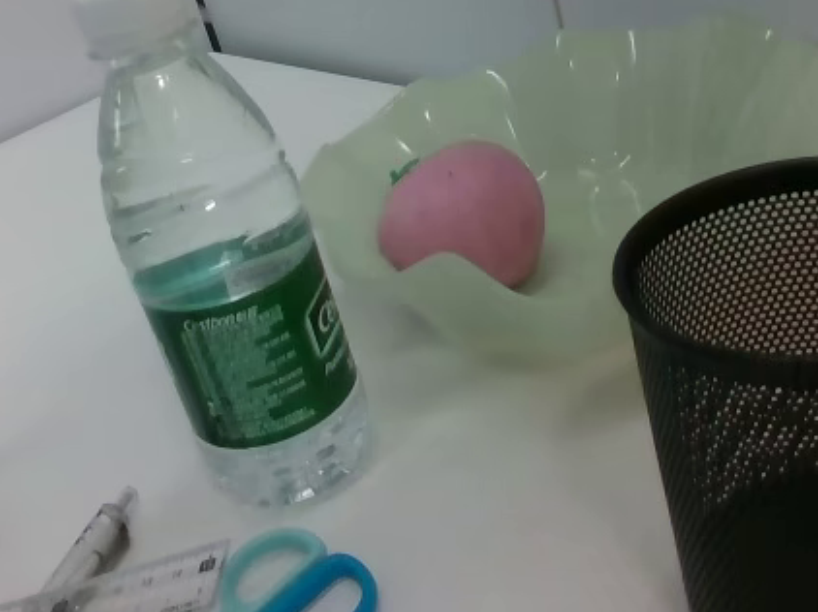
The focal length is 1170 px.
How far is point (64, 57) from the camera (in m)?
0.85
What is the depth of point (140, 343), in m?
0.52
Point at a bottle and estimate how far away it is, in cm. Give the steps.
Location: (220, 254)
Edges: (125, 264), (303, 205)
Apparent size = sqrt((303 - 125)^2 + (264 - 205)^2) = 188 px
Real size ≈ 5.7 cm
Depth = focal length * real size / apparent size = 1170 * 5.7 / 188 = 35.5 cm
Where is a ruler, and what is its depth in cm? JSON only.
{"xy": [128, 595], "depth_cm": 37.1}
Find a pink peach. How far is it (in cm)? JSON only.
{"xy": [466, 214], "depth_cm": 43.6}
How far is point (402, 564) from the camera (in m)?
0.35
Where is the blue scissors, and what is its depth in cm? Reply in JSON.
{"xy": [278, 611], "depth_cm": 34.1}
